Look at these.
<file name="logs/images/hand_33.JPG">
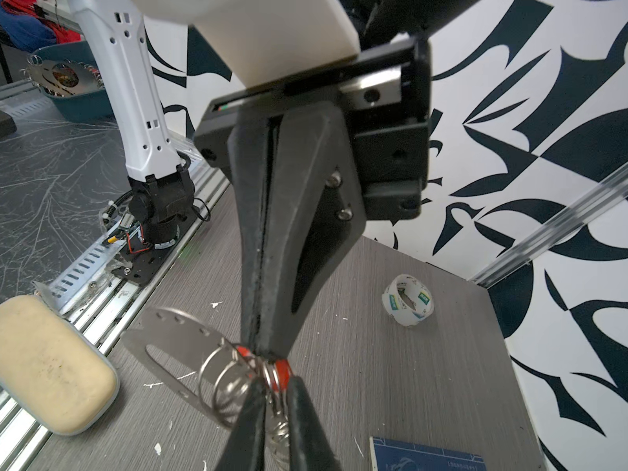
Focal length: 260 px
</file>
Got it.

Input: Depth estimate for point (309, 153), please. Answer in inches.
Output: 4 inches
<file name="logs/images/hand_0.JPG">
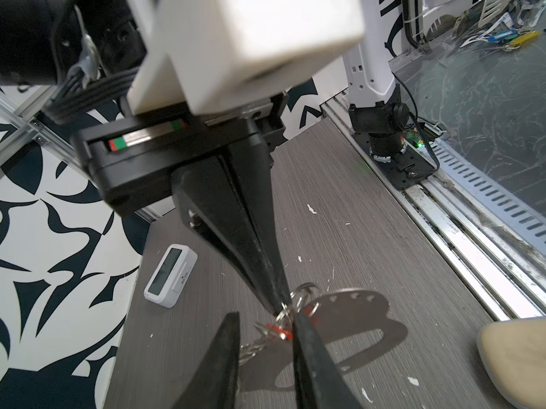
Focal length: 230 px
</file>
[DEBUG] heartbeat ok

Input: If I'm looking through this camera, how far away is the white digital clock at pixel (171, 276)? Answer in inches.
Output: 21 inches
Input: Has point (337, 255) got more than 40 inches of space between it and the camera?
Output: No
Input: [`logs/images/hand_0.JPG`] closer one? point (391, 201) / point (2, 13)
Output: Point (2, 13)
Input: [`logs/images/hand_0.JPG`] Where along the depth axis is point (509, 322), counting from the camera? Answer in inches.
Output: 10 inches
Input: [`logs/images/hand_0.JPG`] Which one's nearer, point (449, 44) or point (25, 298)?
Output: Point (25, 298)
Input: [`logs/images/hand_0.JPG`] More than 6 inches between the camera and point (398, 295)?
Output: Yes
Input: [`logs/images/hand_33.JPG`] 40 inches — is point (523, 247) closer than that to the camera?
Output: Yes
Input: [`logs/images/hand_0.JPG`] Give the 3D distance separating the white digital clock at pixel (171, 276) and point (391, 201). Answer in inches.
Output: 20 inches
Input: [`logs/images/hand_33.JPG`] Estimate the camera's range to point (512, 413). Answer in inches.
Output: 21 inches
